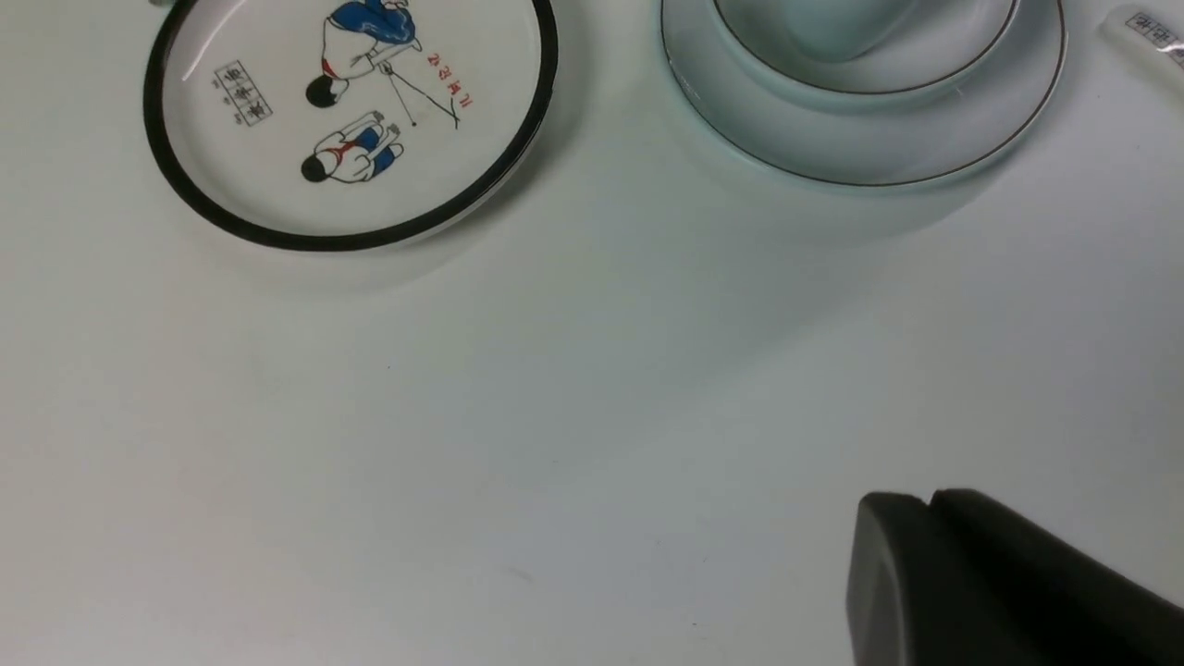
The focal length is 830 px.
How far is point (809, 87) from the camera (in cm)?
34.5
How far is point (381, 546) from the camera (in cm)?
33.2
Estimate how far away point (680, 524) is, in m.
0.326
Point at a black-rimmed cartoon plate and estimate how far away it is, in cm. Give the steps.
Position in the image: (343, 112)
Edges: (145, 125), (539, 125)
Span in the image = 539 - 145 = 394 px
Physical span ≈ 18.2 cm
Depth = focal length * physical span / span in the image = 830 * 18.2 / 394 = 38.3 cm
